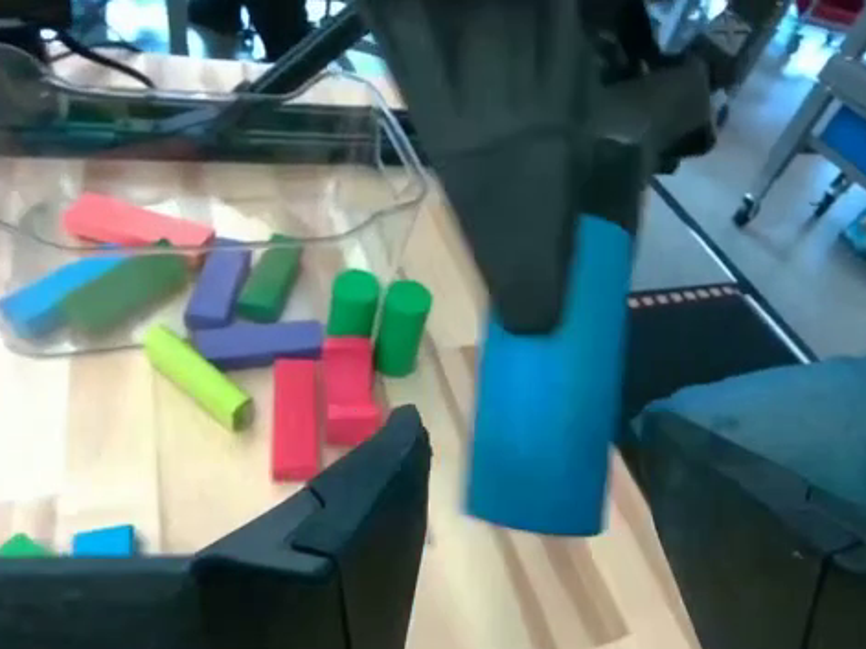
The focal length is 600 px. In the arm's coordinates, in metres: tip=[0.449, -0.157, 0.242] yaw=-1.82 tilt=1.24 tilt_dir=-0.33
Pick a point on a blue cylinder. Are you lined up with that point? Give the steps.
Blue cylinder: pixel (550, 375)
Going straight down, the gripper lands at: (533, 444)
Error right in the picture ≈ 0.002 m
Error up in the picture ≈ 0.010 m
Picture right, in the arm's axes = (cos(yaw), sin(yaw)) = (cos(-1.82), sin(-1.82)) = (-0.247, -0.969)
Picture up, in the arm's axes = (-sin(yaw), cos(yaw)) = (0.969, -0.247)
Move = error right * picture right + error up * picture up = 0.002 * (-0.247, -0.969) + 0.010 * (0.969, -0.247) = (0.009, -0.004) m
New position = tip + move = (0.449, -0.157) + (0.009, -0.004) = (0.458, -0.161) m
Distance to move = sqrt(0.009^2 + (-0.004)^2) = 0.010 m
Lined up (within 0.02 m)? 0.010 < 0.02, so yes
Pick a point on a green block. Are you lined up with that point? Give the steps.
Green block: pixel (273, 278)
Going straight down, the gripper lands at: (533, 444)
Error right in the picture ≈ -0.106 m
Error up in the picture ≈ 0.235 m
Picture right, in the arm's axes = (cos(yaw), sin(yaw)) = (cos(-1.82), sin(-1.82)) = (-0.247, -0.969)
Picture up, in the arm's axes = (-sin(yaw), cos(yaw)) = (0.969, -0.247)
Move = error right * picture right + error up * picture up = -0.106 * (-0.247, -0.969) + 0.235 * (0.969, -0.247) = (0.254, 0.045) m
New position = tip + move = (0.449, -0.157) + (0.254, 0.045) = (0.703, -0.112) m
Distance to move = sqrt(0.254^2 + 0.045^2) = 0.258 m
Lined up (within 0.02 m)? 0.258 >= 0.02, so no
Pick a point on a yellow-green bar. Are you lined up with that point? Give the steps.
Yellow-green bar: pixel (173, 357)
Going straight down, the gripper lands at: (533, 444)
Error right in the picture ≈ -0.147 m
Error up in the picture ≈ 0.179 m
Picture right, in the arm's axes = (cos(yaw), sin(yaw)) = (cos(-1.82), sin(-1.82)) = (-0.247, -0.969)
Picture up, in the arm's axes = (-sin(yaw), cos(yaw)) = (0.969, -0.247)
Move = error right * picture right + error up * picture up = -0.147 * (-0.247, -0.969) + 0.179 * (0.969, -0.247) = (0.210, 0.098) m
New position = tip + move = (0.449, -0.157) + (0.210, 0.098) = (0.659, -0.059) m
Distance to move = sqrt(0.210^2 + 0.098^2) = 0.232 m
Lined up (within 0.02 m)? 0.232 >= 0.02, so no
